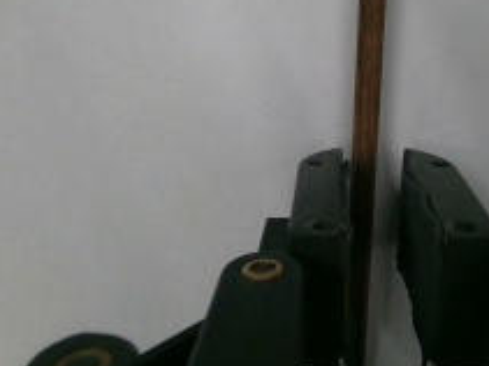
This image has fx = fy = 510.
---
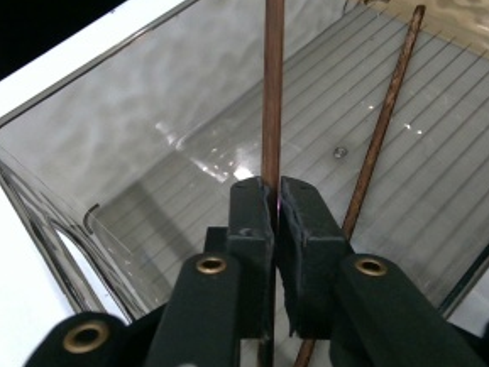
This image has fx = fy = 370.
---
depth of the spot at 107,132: 7 inches.
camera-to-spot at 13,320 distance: 7 inches.
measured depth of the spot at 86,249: 7 inches.
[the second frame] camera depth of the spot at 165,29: 7 inches.
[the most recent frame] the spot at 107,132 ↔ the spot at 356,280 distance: 6 inches.
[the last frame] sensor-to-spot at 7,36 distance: 13 inches.
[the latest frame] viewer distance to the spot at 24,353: 7 inches.
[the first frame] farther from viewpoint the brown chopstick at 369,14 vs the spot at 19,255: The spot at 19,255.
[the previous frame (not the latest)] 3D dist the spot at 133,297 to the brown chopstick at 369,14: 3 inches.
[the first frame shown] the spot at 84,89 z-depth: 5 inches.
